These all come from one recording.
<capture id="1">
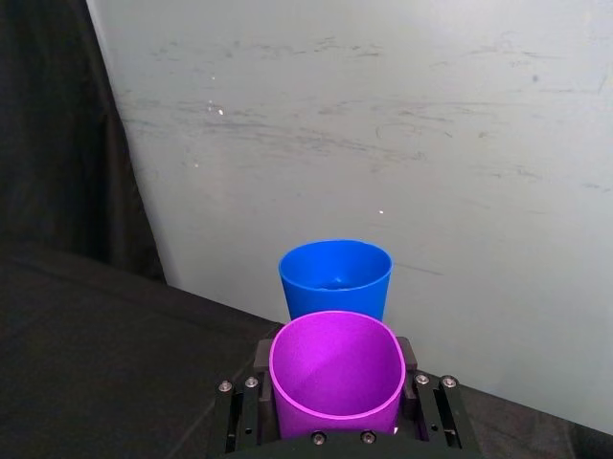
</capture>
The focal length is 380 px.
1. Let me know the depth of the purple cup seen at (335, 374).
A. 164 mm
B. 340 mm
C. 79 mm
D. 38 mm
A
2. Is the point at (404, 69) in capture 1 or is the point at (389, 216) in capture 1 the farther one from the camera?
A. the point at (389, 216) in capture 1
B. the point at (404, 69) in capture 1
A
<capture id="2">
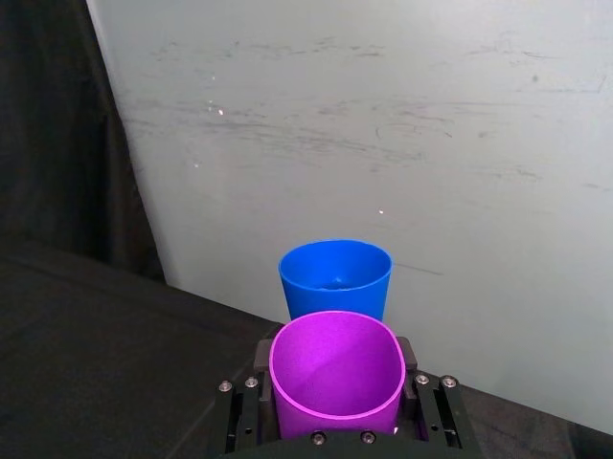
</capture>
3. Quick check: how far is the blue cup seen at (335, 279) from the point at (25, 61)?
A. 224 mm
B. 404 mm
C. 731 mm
C
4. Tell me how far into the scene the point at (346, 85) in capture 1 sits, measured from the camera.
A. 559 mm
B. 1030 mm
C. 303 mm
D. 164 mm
A
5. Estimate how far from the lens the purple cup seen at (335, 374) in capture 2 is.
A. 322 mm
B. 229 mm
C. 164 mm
C
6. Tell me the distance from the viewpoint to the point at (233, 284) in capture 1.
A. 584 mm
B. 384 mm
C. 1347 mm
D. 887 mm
D
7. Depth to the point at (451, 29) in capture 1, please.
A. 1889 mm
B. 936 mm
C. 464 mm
C
